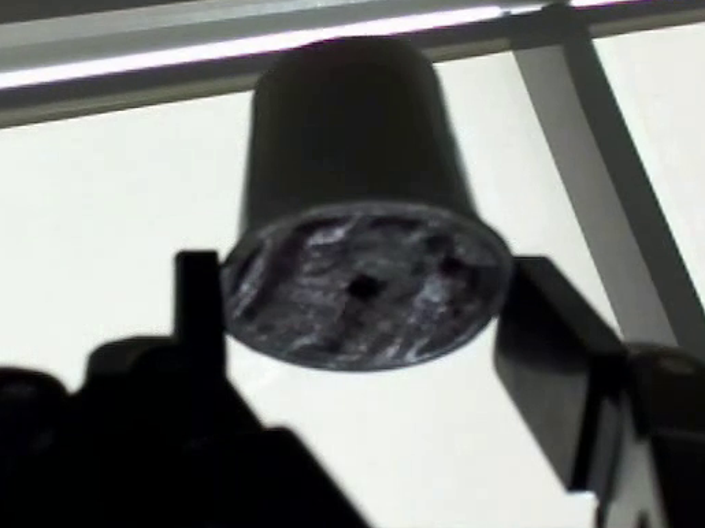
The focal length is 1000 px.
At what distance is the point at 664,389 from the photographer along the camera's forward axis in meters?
0.13

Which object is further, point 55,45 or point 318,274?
point 55,45

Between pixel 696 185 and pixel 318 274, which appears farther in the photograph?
pixel 696 185

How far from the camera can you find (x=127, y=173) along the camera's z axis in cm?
88.9

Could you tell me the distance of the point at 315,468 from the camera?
99mm

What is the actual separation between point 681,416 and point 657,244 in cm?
95.8

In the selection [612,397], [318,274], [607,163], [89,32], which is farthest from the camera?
[607,163]

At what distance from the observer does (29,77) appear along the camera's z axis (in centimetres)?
84.9

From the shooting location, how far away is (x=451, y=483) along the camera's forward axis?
3.035ft

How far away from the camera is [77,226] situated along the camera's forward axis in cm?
86.2

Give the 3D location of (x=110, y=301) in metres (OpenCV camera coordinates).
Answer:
(-0.211, 0.034, 0.857)

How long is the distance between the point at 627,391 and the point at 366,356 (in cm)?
5.4

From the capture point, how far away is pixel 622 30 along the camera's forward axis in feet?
3.69

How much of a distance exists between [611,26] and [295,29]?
0.37 meters

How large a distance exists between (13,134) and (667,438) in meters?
0.83

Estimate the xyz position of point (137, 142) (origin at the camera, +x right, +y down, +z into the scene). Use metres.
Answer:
(-0.196, -0.111, 0.897)

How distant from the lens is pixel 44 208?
0.85m

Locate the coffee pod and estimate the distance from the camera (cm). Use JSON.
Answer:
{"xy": [352, 136], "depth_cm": 16.2}
